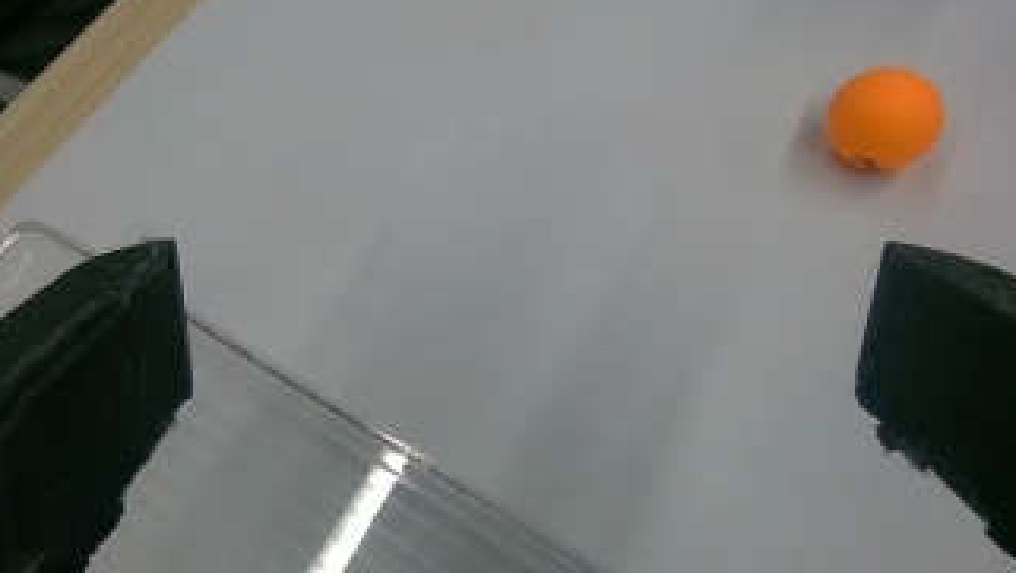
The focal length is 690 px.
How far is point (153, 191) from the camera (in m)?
0.36
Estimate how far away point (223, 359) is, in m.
0.30
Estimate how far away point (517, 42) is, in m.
0.36
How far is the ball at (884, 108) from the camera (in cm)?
26.5
